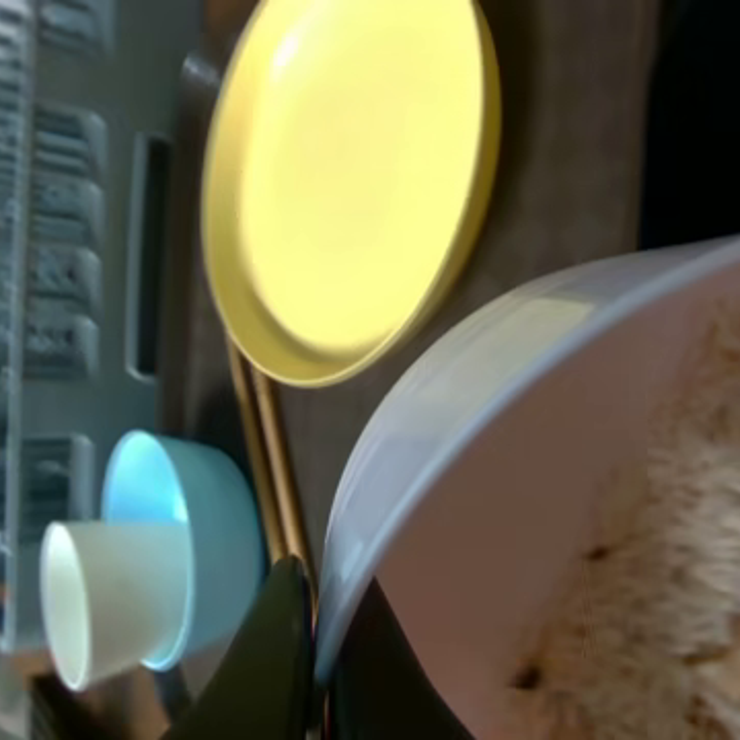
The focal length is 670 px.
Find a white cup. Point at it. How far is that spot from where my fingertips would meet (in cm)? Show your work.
Where the fingertips would meet: pixel (311, 612), depth ≈ 9.5 cm
White cup: pixel (116, 566), depth ≈ 31.0 cm
Ahead = object depth − fingertip depth = 31.0 − 9.5 = 21.5 cm
Right of the fingertips ≈ -9.1 cm
Down from the fingertips ≈ 5.8 cm
Total distance = √(ahead² + right² + down²) = √(21.5² + (-9.1)² + 5.8²) = 24.1 cm
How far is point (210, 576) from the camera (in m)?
0.31
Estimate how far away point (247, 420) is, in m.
0.34
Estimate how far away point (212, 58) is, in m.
0.39
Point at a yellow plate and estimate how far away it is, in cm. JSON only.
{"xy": [356, 114], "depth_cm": 27.7}
